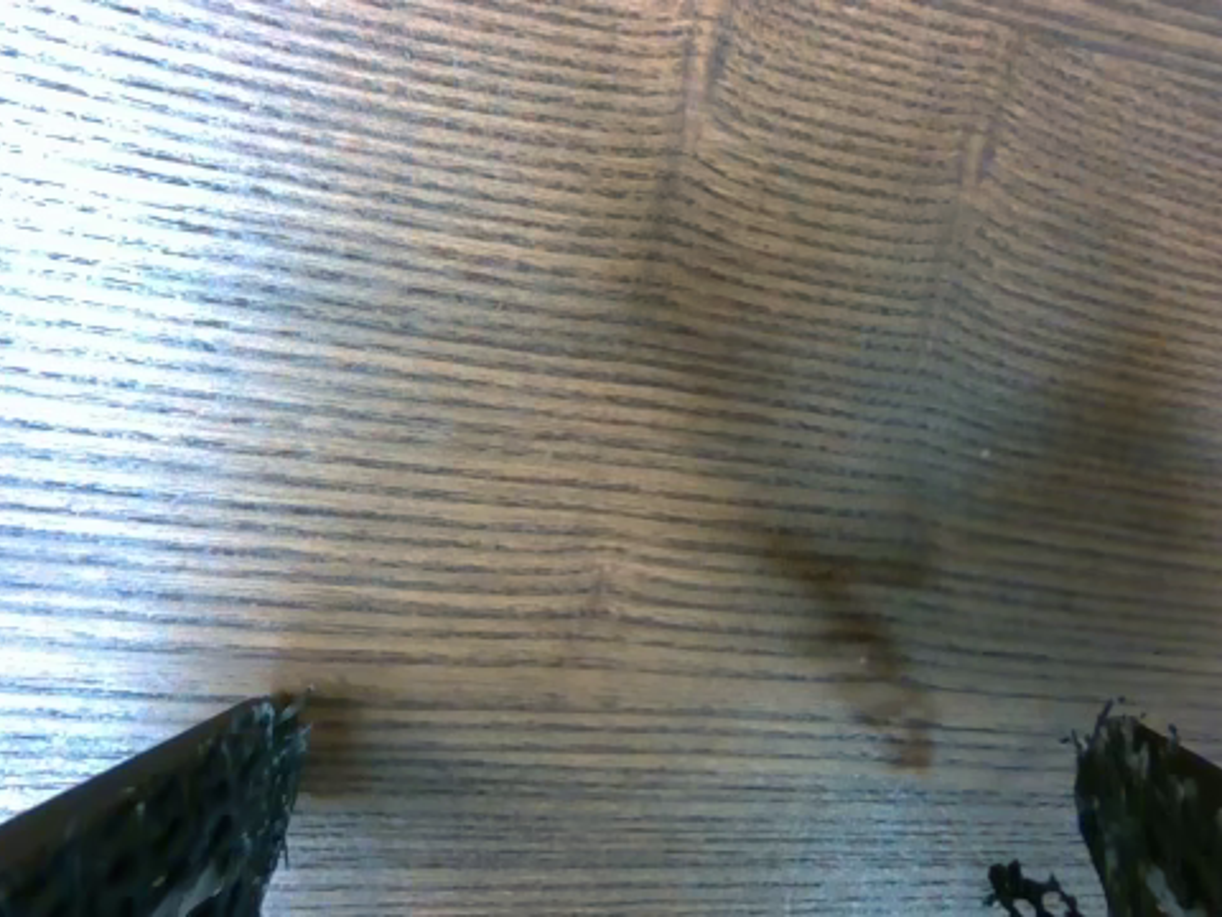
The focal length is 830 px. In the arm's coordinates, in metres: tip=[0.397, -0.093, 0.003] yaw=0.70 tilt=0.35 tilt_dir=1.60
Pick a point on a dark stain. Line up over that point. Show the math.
Dark stain: at (871, 668)
Spot straight below the gripper: (668, 699)
Error right in the image ≈ 0.029 m
Error up in the image ≈ 0.002 m
Image right, in the arm's axes = (cos(yaw), sin(yaw)) = (cos(0.70), sin(0.70)) = (0.765, 0.644)
Image up, in the arm's axes = (-sin(yaw), cos(yaw)) = (-0.644, 0.765)
Move = error right × image right + error up × image up = 0.029 × (0.765, 0.644) + 0.002 × (-0.644, 0.765) = (0.021, 0.020) m
New position = tip + move = (0.397, -0.093) + (0.021, 0.020) = (0.418, -0.073) m
Length of the move = √(0.021² + 0.020²) = 0.029 m
Lined up before the move (within 0.02 m)? 0.029 ≥ 0.02, so no
